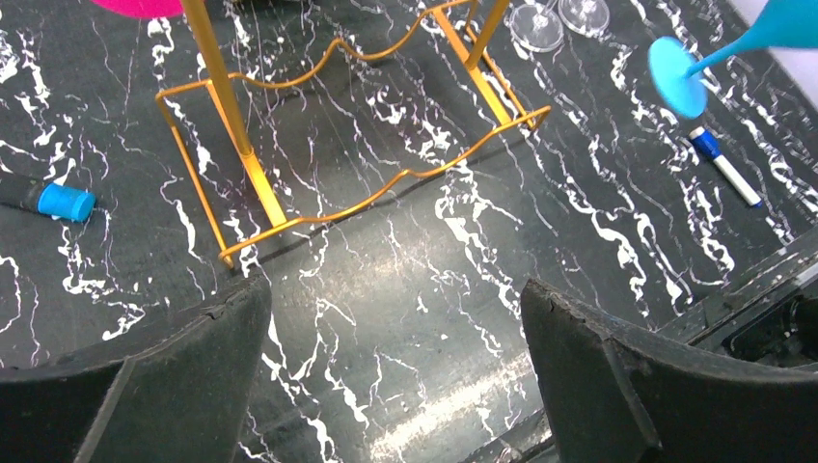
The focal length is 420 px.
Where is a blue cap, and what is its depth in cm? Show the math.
Position in the image: (67, 203)
Endpoints: (63, 217), (70, 187)
Size in pixels = √((70 − 63)² + (217 − 187)²) = 31 px
True size ≈ 2.6 cm
Distance from the camera = focal length × true size / size in pixels = 420 × 2.6 / 31 = 35.2 cm
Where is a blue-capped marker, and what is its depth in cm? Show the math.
Position in the image: (702, 139)
Endpoints: (693, 130), (761, 202)
Size in pixels = √((761 − 693)² + (202 − 130)²) = 99 px
True size ≈ 11.1 cm
Distance from the camera = focal length × true size / size in pixels = 420 × 11.1 / 99 = 47.1 cm
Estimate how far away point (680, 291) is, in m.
0.43
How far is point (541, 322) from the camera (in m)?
0.13
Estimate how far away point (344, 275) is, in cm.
37.9
